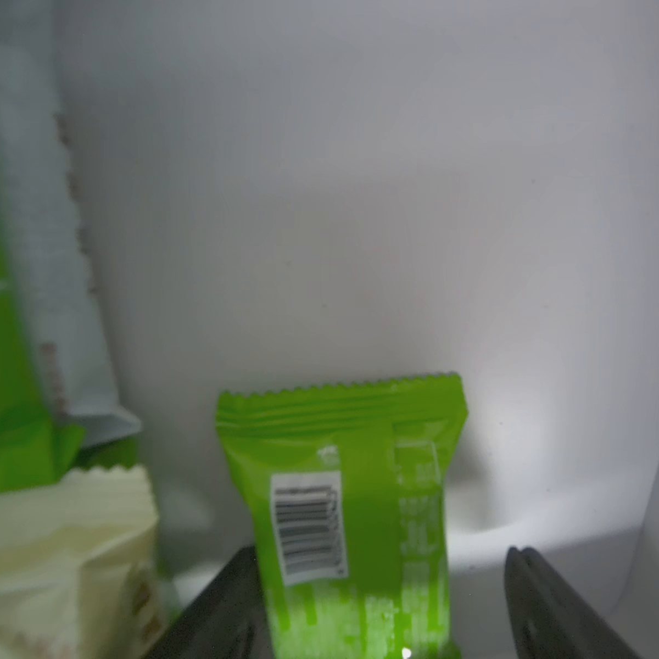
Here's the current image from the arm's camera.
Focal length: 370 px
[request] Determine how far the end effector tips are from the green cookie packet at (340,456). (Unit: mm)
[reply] 37
